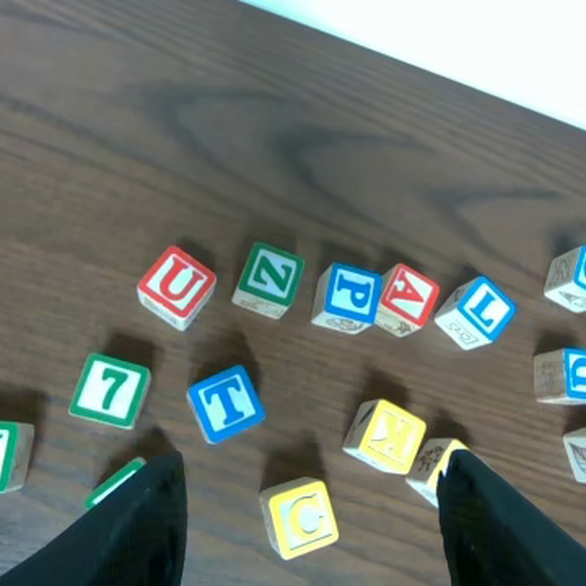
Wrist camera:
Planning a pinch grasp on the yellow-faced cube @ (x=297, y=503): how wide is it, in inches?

I'd say 1.3 in.

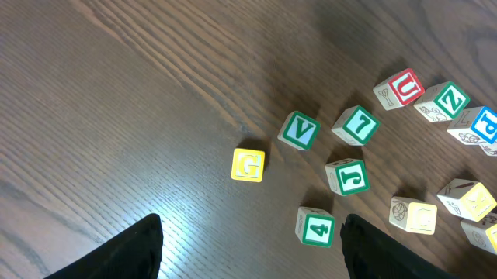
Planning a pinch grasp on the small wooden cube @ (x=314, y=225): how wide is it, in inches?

I'd say 1.5 in.

